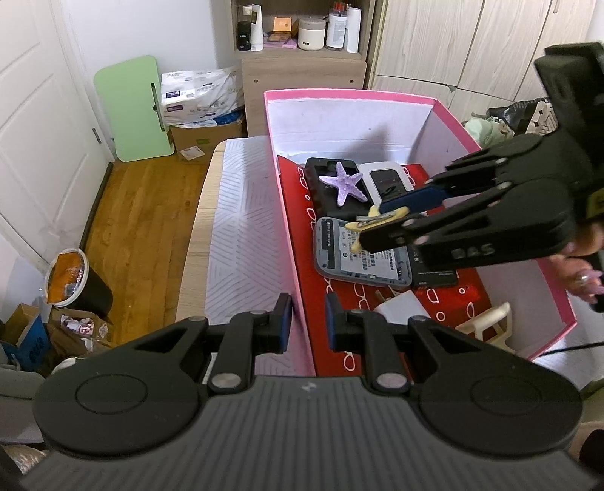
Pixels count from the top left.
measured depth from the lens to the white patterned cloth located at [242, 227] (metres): 0.284
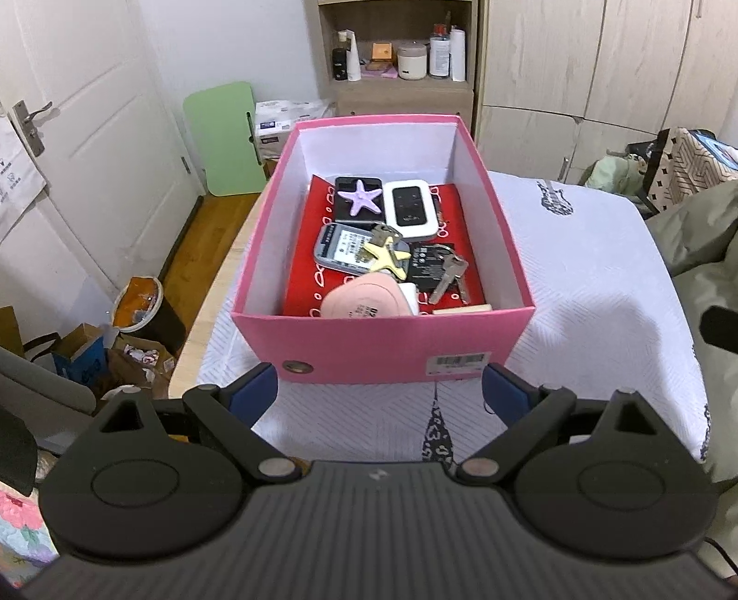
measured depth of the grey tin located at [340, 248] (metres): 0.354
